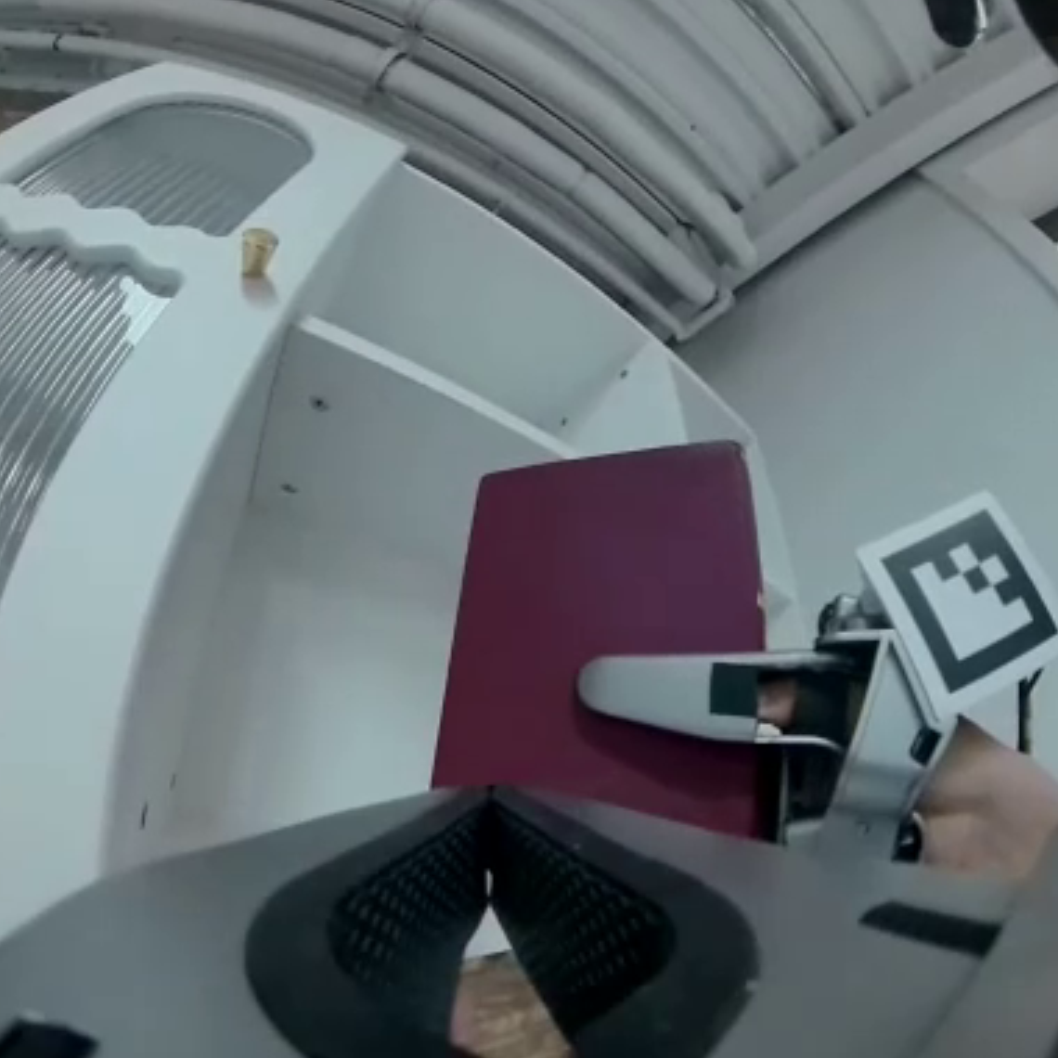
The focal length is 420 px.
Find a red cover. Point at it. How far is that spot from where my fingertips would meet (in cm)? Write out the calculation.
Where the fingertips would meet: at (519, 774), depth ≈ 11.0 cm
Red cover: at (619, 566), depth ≈ 19.9 cm
Forward = object depth - fingertip depth = 19.9 - 11.0 = 8.9 cm
Right of the fingertips ≈ 5.5 cm
Down from the fingertips ≈ -6.1 cm
Distance = sqrt(forward^2 + right^2 + down^2) = sqrt(8.9^2 + 5.5^2 + (-6.1)^2) = 12.1 cm
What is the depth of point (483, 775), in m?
0.194
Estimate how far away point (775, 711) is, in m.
0.130
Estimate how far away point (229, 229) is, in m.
0.184
